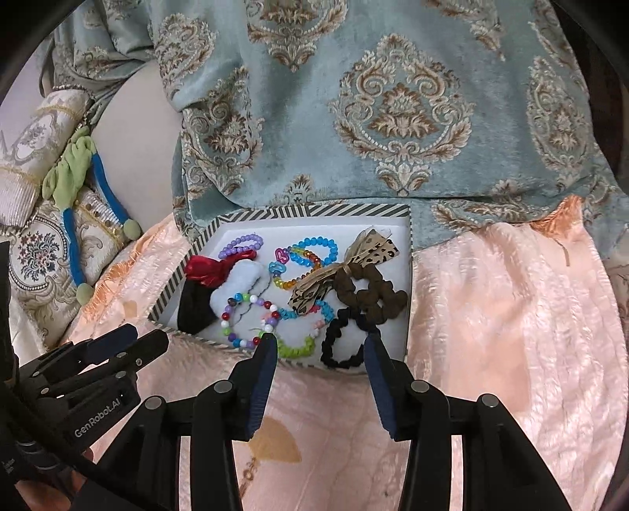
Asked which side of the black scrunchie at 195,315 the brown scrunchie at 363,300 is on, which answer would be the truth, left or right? right
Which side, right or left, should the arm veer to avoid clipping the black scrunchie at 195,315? right
